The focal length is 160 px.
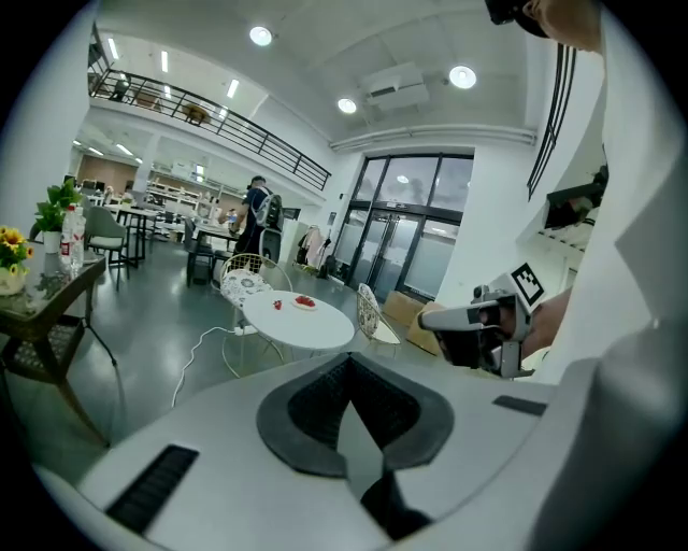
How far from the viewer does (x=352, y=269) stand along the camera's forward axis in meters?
4.89

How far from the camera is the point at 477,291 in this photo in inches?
9.28

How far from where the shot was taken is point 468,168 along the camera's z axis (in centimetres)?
310.9

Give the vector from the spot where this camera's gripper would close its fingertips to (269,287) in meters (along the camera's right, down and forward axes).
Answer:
(-0.633, 0.041, 1.111)

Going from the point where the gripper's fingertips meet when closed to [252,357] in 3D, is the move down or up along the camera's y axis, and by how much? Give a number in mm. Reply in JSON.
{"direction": "down", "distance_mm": 601}

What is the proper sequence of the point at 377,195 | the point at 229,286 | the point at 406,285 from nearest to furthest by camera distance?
the point at 229,286, the point at 406,285, the point at 377,195

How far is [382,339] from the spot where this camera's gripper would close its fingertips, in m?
1.15

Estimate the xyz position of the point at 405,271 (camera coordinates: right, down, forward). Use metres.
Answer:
(1.473, -0.111, 3.999)

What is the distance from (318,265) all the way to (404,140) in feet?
14.92

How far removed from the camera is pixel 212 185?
10.825 feet

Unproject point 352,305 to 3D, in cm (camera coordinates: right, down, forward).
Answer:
(9.4, 63.1, 349.2)

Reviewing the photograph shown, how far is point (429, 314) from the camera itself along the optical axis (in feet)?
0.68

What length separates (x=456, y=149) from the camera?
9.969 ft

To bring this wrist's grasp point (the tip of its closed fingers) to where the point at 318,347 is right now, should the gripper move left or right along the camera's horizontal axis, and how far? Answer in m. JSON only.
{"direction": "left", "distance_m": 0.103}

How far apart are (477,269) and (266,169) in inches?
229.20

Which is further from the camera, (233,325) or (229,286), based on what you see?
(233,325)

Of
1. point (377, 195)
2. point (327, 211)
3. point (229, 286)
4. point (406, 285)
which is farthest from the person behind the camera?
point (327, 211)

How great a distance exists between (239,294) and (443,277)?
387.0cm

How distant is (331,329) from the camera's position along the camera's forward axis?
651 millimetres

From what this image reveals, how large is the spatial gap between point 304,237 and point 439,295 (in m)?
4.23

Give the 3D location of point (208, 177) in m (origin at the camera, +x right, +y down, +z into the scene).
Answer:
(-3.703, -2.630, 3.126)

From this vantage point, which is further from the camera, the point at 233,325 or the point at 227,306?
the point at 227,306

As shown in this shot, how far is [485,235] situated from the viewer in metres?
2.69

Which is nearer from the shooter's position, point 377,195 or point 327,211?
point 377,195

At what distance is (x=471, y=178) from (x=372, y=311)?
13.070ft

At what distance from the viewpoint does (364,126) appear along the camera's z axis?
14.197 ft

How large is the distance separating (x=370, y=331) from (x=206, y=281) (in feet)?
7.72
